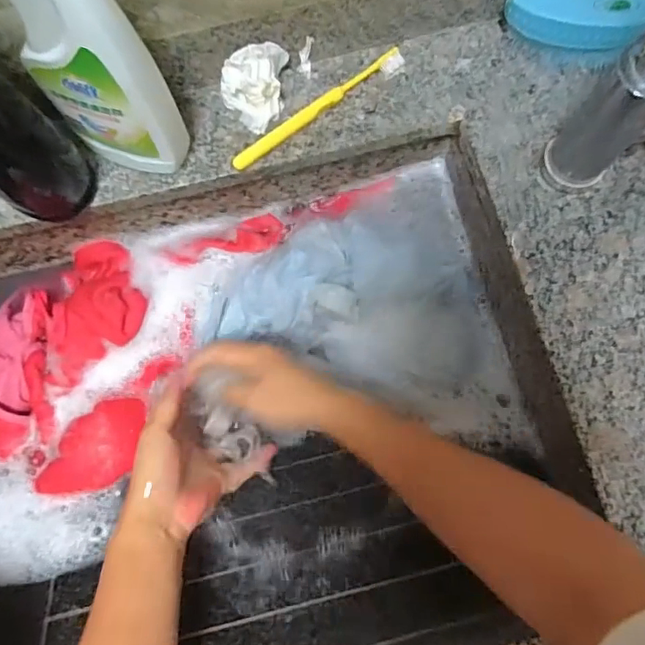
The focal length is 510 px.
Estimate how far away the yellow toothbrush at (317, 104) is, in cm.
44.6
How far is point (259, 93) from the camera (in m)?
0.410
